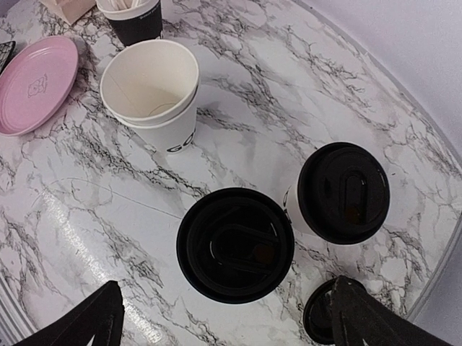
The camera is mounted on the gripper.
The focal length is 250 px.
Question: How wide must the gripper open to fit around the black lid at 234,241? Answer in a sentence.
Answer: The width across the black lid at 234,241 works out to 8.7 cm.

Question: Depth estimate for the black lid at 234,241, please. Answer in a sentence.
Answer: In this image, the depth of the black lid at 234,241 is roughly 17.0 cm.

